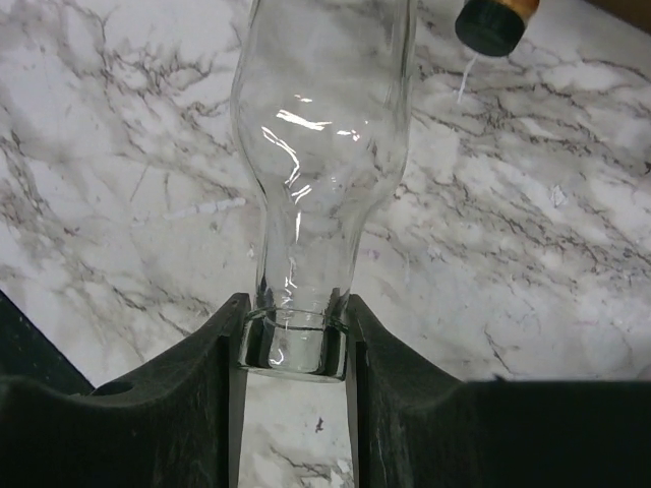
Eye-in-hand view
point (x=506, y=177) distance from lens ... 23.6 cm
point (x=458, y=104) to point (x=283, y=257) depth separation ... 11.4 cm
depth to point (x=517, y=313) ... 23.3 cm
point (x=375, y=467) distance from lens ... 8.0 cm
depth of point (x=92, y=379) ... 30.5 cm
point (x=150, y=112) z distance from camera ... 29.6 cm
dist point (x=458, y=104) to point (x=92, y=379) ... 30.0 cm
